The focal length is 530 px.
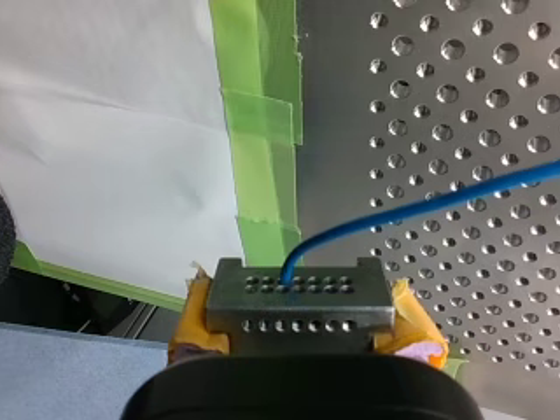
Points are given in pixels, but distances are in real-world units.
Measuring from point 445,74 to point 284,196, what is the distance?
12.1 centimetres

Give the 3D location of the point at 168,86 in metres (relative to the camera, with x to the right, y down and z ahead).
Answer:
(-0.061, -0.067, 0.292)

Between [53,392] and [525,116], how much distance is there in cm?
49.6

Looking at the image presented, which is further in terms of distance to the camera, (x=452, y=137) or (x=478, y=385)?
(x=478, y=385)

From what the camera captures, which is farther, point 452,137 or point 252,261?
point 252,261

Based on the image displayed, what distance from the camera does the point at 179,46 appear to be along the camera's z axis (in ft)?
0.882

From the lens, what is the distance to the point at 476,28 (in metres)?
0.206

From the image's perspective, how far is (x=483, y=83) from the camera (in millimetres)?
219

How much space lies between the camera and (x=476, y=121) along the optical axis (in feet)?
0.762

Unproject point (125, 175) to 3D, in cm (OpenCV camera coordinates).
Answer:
(-10.7, -2.4, 36.8)

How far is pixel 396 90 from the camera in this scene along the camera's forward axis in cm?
23.9

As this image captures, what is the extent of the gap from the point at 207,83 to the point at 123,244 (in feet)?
0.660

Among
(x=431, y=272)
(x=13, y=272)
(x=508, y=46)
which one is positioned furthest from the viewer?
(x=13, y=272)

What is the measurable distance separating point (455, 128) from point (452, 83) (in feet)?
0.075

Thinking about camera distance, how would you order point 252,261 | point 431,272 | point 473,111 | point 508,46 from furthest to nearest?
point 252,261, point 431,272, point 473,111, point 508,46

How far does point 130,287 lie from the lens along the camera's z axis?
480mm

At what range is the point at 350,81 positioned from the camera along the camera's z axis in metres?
0.242

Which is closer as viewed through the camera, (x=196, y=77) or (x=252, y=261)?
(x=196, y=77)

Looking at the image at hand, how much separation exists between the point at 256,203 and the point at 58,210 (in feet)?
0.673

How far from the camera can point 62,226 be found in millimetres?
455

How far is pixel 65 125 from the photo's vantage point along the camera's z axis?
0.362 metres

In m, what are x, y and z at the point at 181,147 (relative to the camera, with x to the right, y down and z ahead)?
(-0.060, -0.038, 0.321)

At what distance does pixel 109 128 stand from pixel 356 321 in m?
0.267
